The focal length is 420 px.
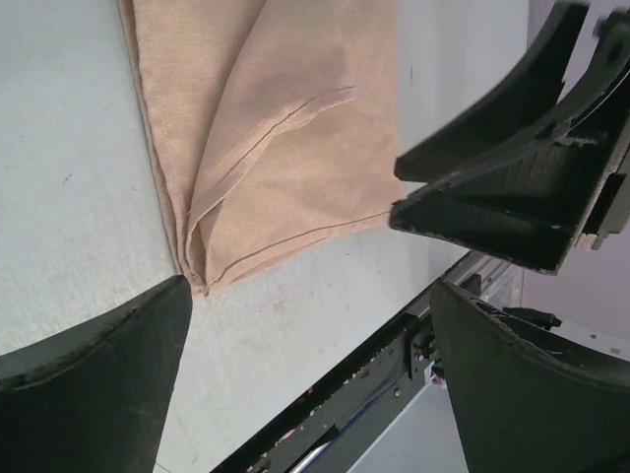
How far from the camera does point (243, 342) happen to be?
1.135 feet

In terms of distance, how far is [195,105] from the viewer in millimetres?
274

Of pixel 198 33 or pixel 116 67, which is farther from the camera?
pixel 198 33

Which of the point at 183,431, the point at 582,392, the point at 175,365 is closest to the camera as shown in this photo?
the point at 582,392

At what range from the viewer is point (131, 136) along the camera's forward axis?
250mm

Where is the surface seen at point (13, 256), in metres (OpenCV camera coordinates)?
(-0.158, 0.011, 0.218)

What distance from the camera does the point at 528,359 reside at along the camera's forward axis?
8.1 cm

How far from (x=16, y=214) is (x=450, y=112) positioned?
0.455m

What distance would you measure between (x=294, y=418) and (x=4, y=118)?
0.344m

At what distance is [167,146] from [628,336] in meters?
0.835

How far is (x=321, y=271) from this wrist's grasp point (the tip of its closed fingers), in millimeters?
251

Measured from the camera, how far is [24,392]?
6.4 cm

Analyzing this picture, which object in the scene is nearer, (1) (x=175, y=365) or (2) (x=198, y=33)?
(1) (x=175, y=365)

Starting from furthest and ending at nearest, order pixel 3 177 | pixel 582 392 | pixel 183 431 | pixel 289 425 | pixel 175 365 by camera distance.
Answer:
pixel 289 425 > pixel 183 431 > pixel 3 177 > pixel 175 365 > pixel 582 392

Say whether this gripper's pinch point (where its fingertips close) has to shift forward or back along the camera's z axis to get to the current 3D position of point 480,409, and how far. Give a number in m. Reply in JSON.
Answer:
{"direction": "back", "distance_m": 0.045}

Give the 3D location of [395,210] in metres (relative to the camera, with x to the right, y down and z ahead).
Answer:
(0.041, -0.013, 0.217)

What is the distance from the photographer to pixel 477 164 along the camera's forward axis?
19.4 cm

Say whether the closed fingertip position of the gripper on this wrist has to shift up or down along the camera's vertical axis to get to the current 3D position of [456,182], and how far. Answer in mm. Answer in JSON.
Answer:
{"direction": "up", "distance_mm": 44}

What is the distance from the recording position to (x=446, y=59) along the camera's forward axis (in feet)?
1.582

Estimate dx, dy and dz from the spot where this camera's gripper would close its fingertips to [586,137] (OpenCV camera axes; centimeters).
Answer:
(11.3, -5.9, 2.2)

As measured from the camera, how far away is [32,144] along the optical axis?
0.215 m

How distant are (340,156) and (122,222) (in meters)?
0.199

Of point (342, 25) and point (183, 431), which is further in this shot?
point (342, 25)

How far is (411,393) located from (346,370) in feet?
0.526

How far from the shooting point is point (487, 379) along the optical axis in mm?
99

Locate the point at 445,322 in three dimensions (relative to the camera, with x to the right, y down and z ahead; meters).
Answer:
(0.040, 0.027, 0.131)

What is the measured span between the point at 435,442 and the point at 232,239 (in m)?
0.556
